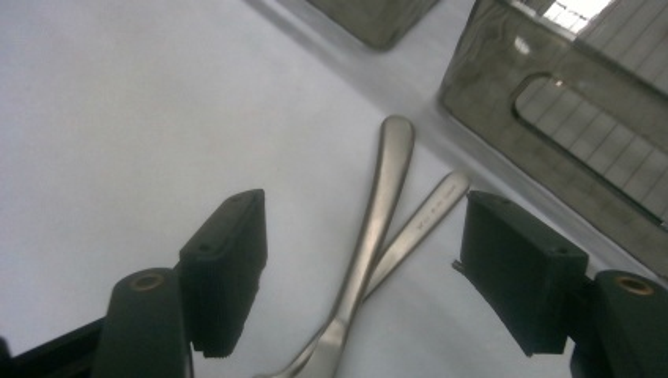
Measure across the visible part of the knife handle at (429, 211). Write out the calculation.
True size ≈ 7.0 cm
Edges: (370, 276), (463, 176)
Size in the image = √((463 - 370)² + (276 - 176)²) = 137 px
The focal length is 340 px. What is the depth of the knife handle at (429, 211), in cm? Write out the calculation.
Distance = focal length × true size / size in the image = 340 × 7.0 / 137 = 17.4 cm
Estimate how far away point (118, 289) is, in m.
0.06
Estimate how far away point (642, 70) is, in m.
0.19
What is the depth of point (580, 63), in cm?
10.9
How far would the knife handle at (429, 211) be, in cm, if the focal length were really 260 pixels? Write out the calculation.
Distance = focal length × true size / size in the image = 260 × 7.0 / 137 = 13.3 cm
